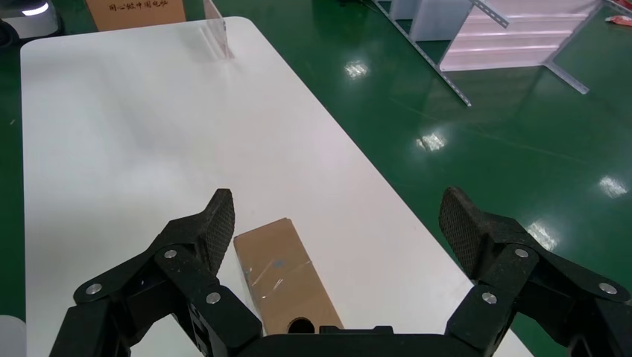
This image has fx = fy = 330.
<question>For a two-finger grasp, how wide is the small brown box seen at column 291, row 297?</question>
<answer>4.9 centimeters</answer>
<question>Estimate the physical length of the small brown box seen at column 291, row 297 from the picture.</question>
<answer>7.9 centimeters</answer>
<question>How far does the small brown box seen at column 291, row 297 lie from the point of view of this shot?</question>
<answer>22.9 centimeters</answer>
